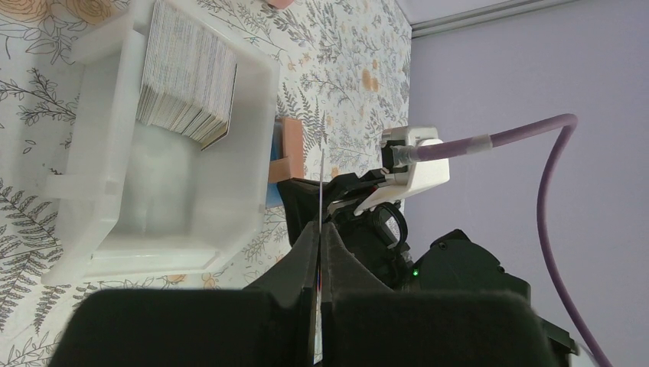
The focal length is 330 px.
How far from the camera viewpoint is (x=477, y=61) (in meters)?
0.797

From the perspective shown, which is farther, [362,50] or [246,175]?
[362,50]

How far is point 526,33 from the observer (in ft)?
2.454

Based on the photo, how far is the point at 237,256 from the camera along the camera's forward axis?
1.124 ft

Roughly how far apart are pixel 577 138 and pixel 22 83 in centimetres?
85.5

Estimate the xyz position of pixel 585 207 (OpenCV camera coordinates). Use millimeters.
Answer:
(527, 42, 661)

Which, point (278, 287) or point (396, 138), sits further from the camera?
point (396, 138)

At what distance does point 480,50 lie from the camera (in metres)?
0.797

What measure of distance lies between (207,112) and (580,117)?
771 mm

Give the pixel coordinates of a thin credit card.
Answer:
[321, 183]

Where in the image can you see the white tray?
(257, 191)

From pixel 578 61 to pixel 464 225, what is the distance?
420 millimetres

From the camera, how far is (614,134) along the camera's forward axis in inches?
25.44

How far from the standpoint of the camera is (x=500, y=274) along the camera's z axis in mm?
184

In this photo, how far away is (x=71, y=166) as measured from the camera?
0.213m

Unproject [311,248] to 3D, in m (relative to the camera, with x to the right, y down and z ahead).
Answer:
(-0.005, 0.020, 0.107)

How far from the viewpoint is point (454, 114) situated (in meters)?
0.813

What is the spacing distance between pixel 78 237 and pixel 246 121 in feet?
0.475

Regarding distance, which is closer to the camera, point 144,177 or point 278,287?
point 278,287
